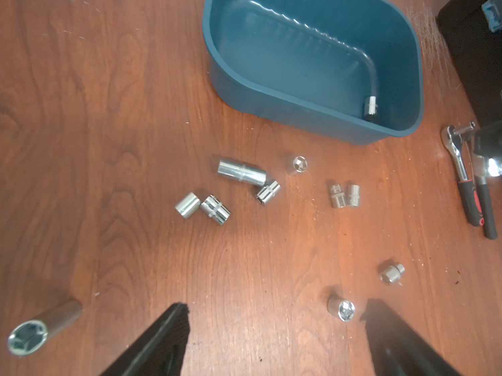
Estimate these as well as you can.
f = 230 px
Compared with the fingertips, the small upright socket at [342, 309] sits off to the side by 2.5 inches to the right.
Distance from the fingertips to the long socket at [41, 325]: 5.9 inches.
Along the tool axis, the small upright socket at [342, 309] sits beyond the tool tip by 3.5 inches.
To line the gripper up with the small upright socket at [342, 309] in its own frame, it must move 5.2 inches down.
